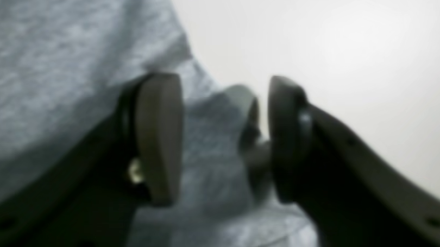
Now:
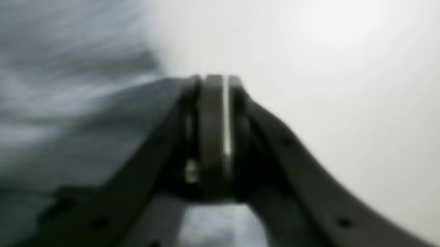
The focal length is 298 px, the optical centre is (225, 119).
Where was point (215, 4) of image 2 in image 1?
[284, 24]
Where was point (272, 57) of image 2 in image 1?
[344, 76]
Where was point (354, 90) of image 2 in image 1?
[433, 107]
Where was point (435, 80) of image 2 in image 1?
out of view
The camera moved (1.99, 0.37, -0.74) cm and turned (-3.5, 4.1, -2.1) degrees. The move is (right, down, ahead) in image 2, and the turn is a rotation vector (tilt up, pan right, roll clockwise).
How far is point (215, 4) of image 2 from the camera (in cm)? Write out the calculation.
In image 1: (284, 24)
Lens distortion: small
Corrected for the turn = (284, 24) rotated by (3.5, -4.1, 2.1) degrees = (267, 7)
Disparity in x = 267 - 215 = 52 px
Pixels from centre = 267 - 225 = 42 px
Depth = (focal length · move right - pixels from centre · move ahead) / disparity = (298 · 1.99 - 42 · (-0.74)) / 52 = (593.02 - (-31.08)) / 52 = 624.1 / 52 = 12.0 cm
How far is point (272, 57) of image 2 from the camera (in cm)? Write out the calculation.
In image 1: (344, 76)
Lens distortion: small
Corrected for the turn = (344, 76) rotated by (3.5, -4.1, 2.1) degrees = (323, 63)
Disparity in x = 323 - 272 = 51 px
Pixels from centre = 323 - 225 = 98 px
Depth = (focal length · move right - pixels from centre · move ahead) / disparity = (298 · 1.99 - 98 · (-0.74)) / 51 = (593.02 - (-72.52)) / 51 = 665.54 / 51 = 13.0 cm
